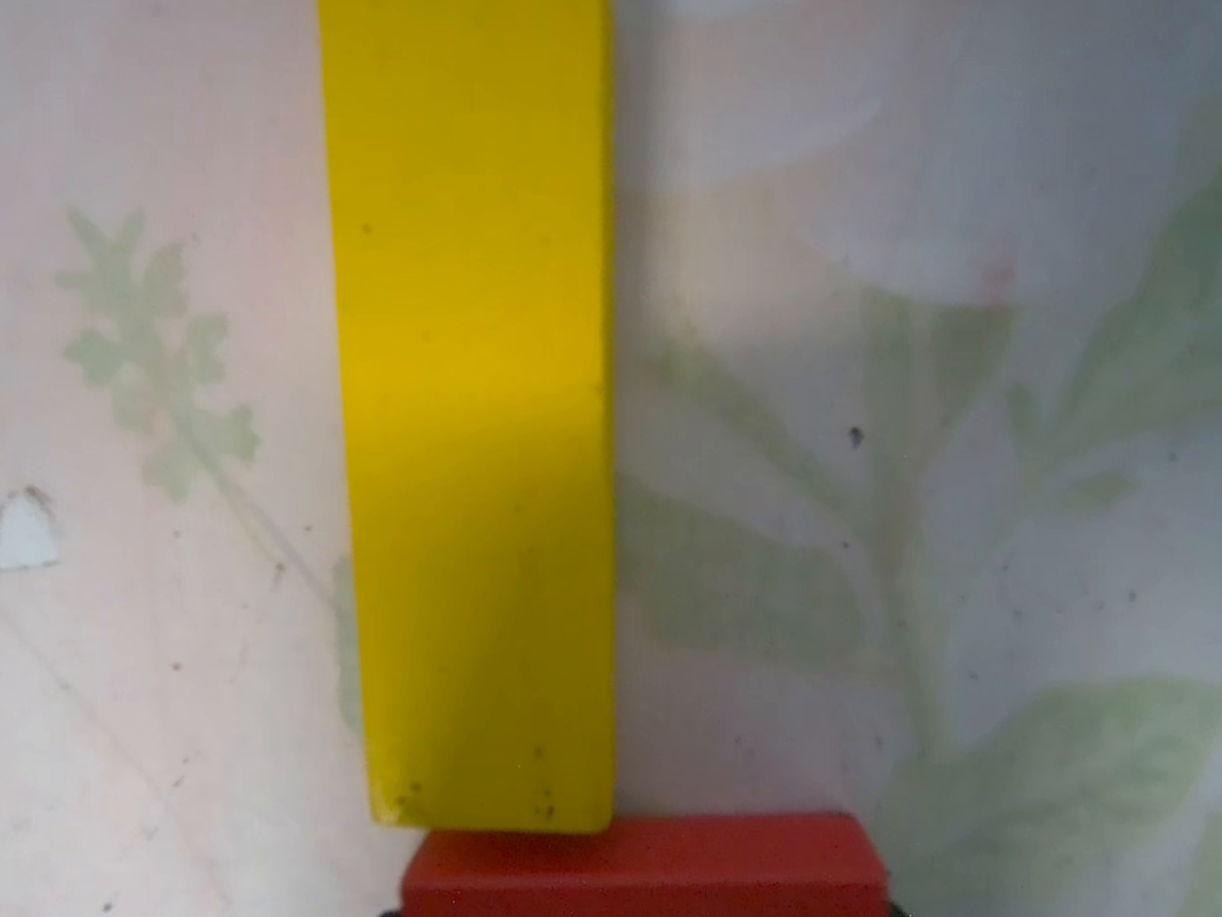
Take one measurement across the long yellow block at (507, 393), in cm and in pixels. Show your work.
Physical span ~ 3.0 cm
Edges: (342, 397), (613, 392)
Span in the image = sqrt((613 - 342)**2 + (397 - 392)**2) = 271 px
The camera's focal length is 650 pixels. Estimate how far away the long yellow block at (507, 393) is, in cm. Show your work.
Distance = focal length * physical span / span in the image = 650 * 3.0 / 271 = 7.2 cm
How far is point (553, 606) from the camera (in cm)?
7.6
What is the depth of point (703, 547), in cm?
8.8
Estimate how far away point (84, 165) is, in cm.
8.4
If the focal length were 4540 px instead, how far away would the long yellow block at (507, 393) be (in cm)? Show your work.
Distance = focal length * physical span / span in the image = 4540 * 3.0 / 271 = 50.3 cm
